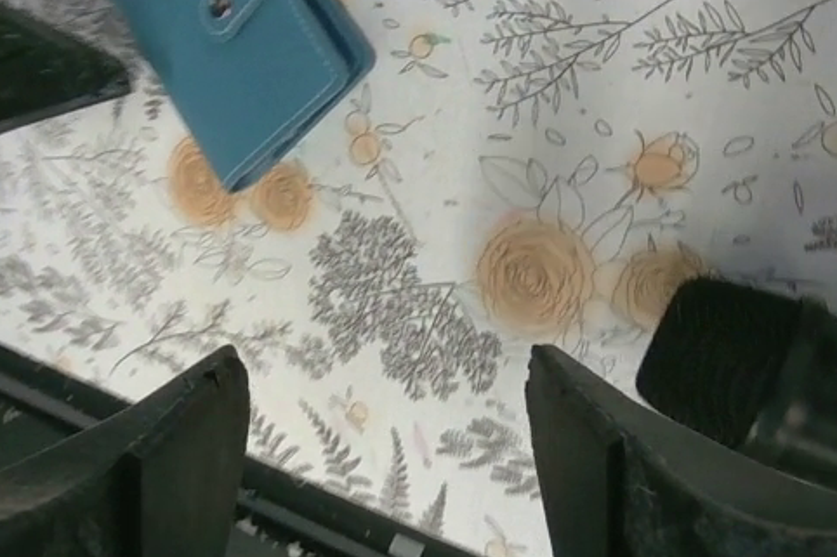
Which side of the black microphone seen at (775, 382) do I put my fingers on to slide it farther from the gripper, right or left, in the camera view?
Left
Should a person facing the camera turn left to look at the black microphone?
Yes
